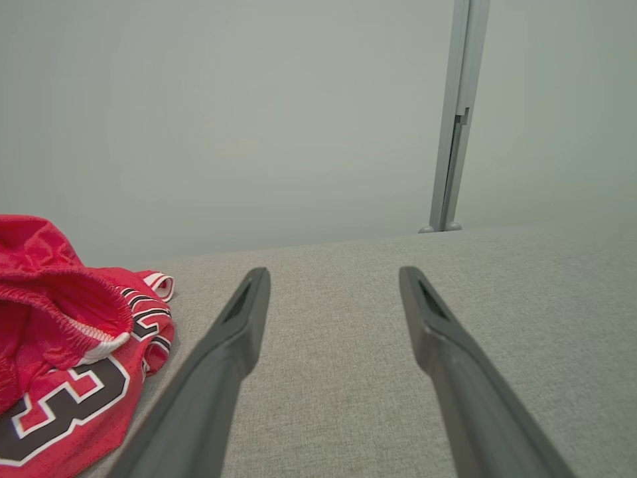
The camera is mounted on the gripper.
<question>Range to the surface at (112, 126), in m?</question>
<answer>0.623 m</answer>
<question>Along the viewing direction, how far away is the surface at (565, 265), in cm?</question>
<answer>34.8 cm</answer>
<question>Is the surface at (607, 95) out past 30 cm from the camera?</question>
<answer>yes</answer>
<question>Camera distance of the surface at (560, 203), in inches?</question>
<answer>30.5 in</answer>
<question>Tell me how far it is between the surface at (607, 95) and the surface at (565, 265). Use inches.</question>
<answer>23.0 in</answer>
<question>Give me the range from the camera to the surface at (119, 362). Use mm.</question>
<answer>223 mm</answer>
